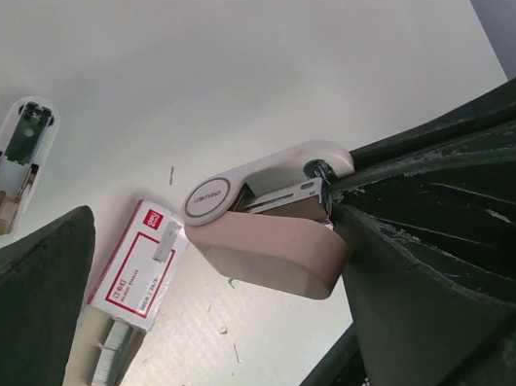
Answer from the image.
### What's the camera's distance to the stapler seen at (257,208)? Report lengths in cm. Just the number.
14.9

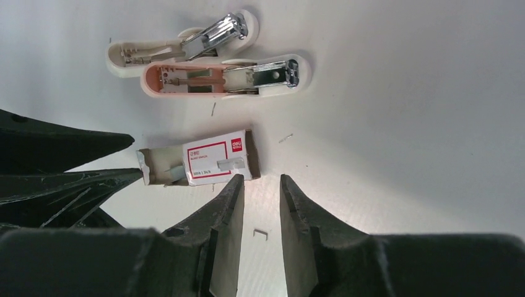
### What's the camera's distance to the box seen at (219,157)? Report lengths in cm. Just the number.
21.2

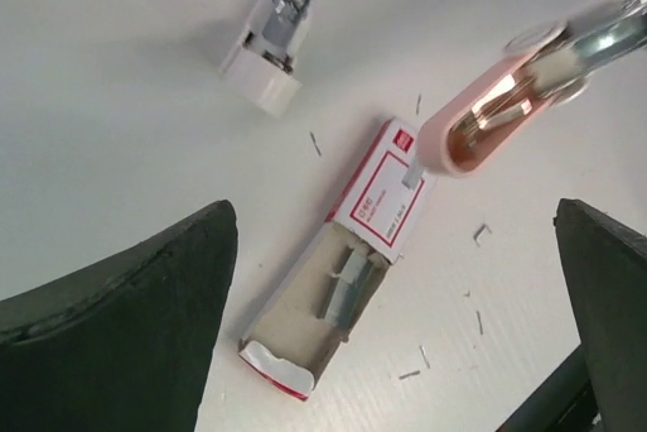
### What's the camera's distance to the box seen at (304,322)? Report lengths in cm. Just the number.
24.3

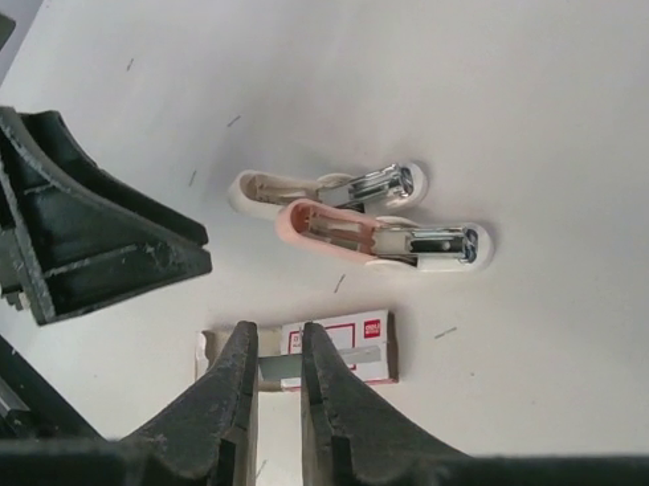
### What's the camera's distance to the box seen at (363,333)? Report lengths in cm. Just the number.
31.0

